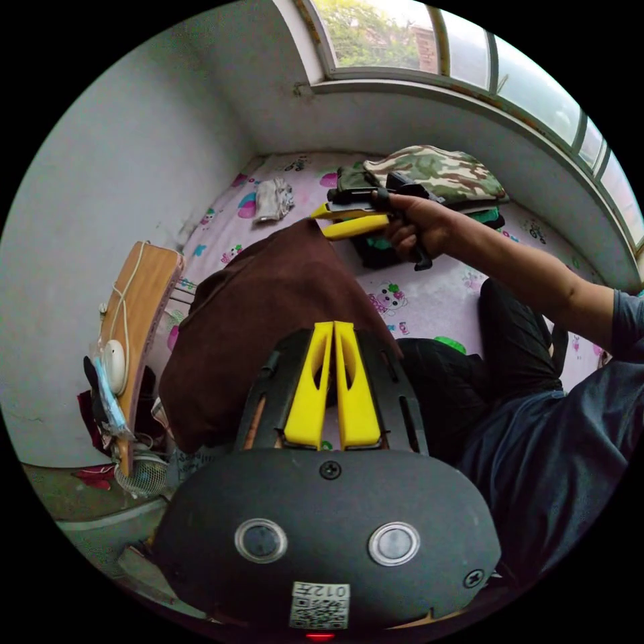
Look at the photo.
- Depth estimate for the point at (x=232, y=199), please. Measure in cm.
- 116.2 centimeters
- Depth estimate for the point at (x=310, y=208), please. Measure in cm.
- 95.5 centimeters
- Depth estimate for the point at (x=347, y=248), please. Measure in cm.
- 83.5 centimeters
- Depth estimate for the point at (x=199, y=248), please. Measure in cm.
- 110.9 centimeters
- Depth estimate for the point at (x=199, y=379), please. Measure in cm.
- 23.8 centimeters
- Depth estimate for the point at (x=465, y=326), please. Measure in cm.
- 66.4 centimeters
